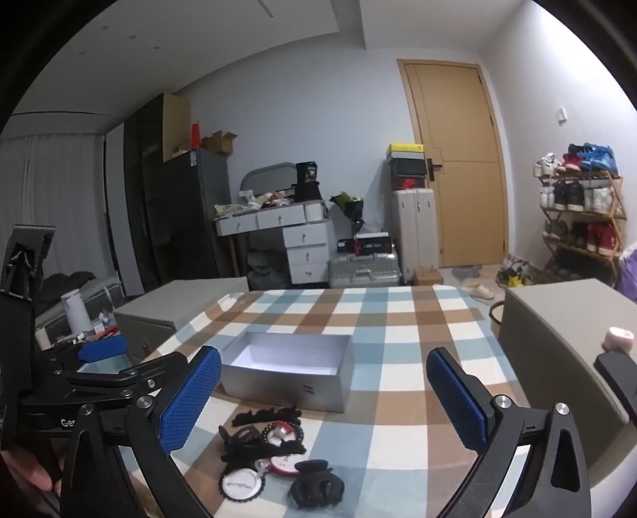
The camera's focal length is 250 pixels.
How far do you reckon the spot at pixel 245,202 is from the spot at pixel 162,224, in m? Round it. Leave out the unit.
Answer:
0.98
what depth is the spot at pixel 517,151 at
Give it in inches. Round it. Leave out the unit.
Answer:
59
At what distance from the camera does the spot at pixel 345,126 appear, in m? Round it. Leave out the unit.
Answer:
1.95
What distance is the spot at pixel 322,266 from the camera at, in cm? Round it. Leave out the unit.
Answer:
192
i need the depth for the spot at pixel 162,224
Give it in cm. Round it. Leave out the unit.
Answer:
210
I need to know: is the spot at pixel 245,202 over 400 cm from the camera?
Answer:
Nope
